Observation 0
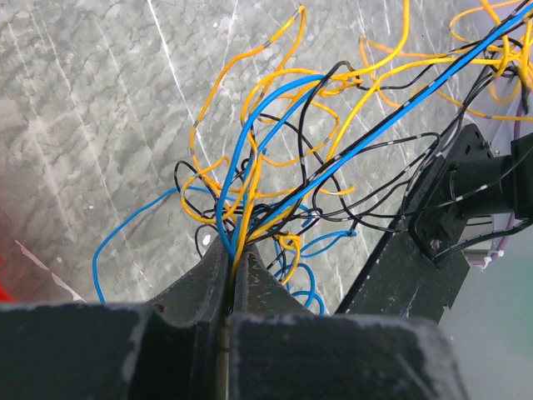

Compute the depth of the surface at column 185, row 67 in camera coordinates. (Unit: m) 0.270 m
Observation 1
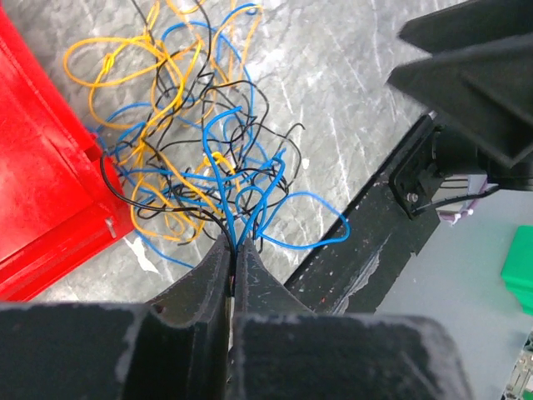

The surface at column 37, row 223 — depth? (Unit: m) 0.231 m
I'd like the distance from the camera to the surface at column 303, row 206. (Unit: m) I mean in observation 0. 0.314 m
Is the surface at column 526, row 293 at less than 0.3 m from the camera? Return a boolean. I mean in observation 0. false
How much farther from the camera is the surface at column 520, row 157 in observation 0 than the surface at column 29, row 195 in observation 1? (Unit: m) 0.119 m
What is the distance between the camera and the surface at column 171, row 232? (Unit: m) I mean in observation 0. 0.250 m
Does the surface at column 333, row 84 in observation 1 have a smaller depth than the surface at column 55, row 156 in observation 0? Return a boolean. false
